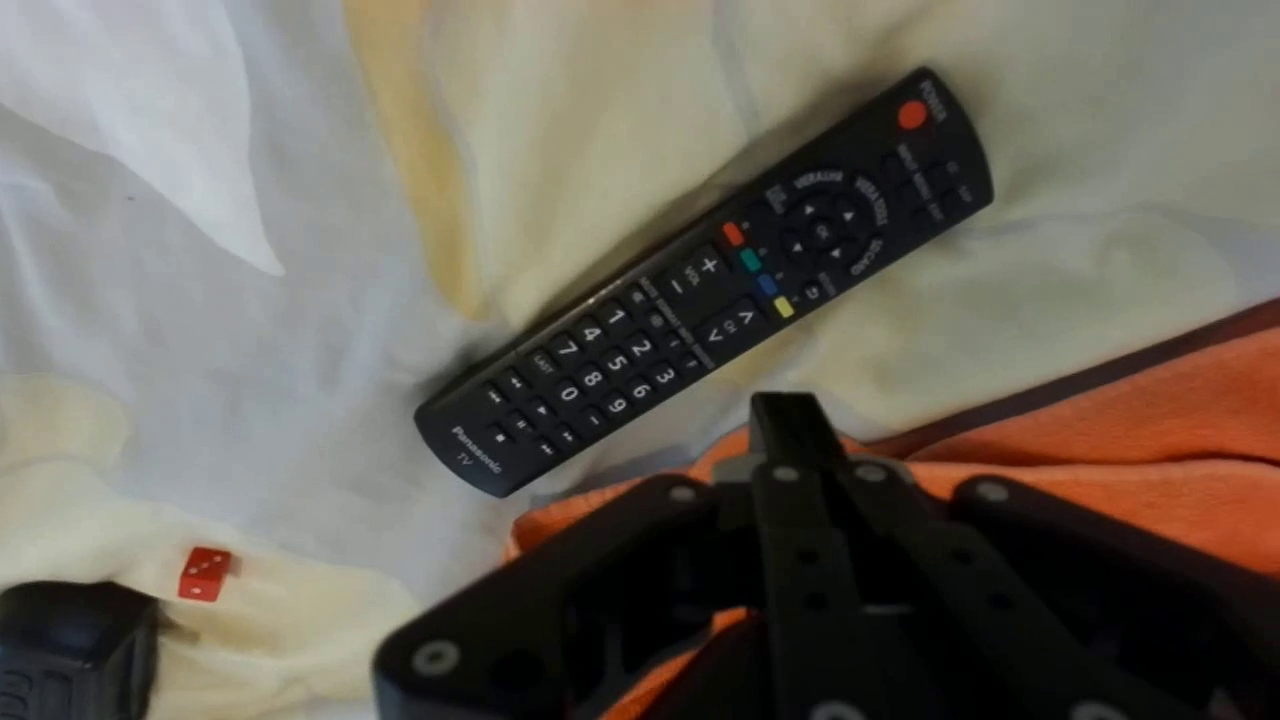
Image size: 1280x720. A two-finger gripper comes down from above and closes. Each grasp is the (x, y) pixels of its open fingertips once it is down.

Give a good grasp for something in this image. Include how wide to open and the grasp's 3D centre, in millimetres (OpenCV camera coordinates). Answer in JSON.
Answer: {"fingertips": [[163, 567], [251, 582]], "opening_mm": 36, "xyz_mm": [-184, 90, 310]}

